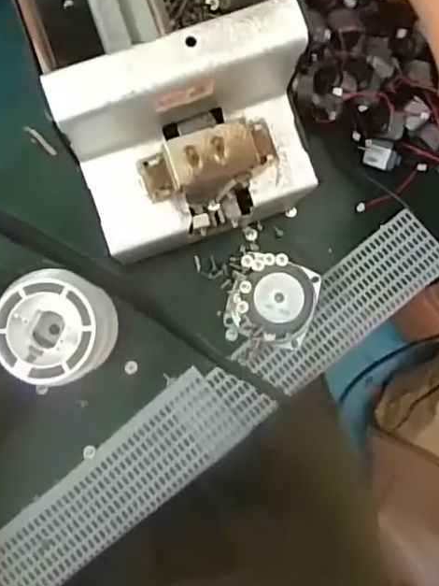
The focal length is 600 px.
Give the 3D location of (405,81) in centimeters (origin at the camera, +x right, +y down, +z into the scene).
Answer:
(12.6, -14.3, 40.1)

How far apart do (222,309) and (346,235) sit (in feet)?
0.319

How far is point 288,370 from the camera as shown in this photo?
39.7 cm

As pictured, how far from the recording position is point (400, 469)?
1007 millimetres

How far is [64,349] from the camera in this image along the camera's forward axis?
0.315m

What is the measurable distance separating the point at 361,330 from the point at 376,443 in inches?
27.46

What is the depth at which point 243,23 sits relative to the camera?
261 millimetres

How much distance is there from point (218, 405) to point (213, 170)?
16.4 centimetres

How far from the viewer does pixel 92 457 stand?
387 millimetres

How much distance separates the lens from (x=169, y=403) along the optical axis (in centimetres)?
39.5

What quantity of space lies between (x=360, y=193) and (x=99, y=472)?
0.819 ft

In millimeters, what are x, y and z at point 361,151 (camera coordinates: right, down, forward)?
(96, -95, 403)

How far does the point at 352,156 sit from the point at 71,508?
293 millimetres

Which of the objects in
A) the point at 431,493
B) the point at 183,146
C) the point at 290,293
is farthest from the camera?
the point at 431,493

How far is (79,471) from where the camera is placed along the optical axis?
38.7 centimetres

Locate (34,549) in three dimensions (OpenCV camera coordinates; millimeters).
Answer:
(-116, 159, 380)

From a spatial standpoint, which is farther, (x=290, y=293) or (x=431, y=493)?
(x=431, y=493)

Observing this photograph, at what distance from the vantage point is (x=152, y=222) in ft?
1.057

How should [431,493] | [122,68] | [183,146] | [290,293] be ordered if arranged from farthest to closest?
[431,493] → [290,293] → [183,146] → [122,68]

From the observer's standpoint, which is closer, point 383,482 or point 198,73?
point 198,73

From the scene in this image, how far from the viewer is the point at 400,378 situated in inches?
41.57

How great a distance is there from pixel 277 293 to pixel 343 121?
0.127 metres

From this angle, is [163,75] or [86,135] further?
[86,135]
